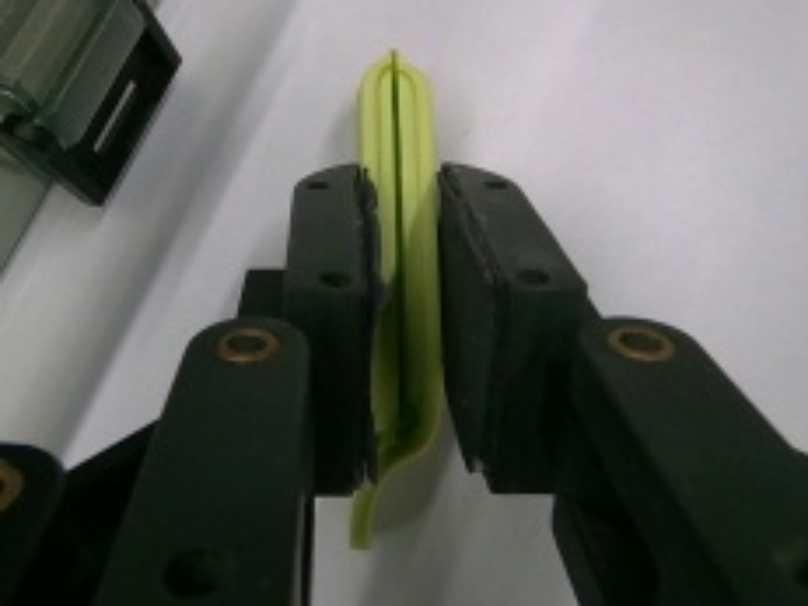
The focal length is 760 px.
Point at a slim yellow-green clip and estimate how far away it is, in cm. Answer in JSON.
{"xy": [397, 148], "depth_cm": 9.8}
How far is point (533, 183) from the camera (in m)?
0.117
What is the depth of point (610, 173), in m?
0.117
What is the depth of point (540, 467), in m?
0.077
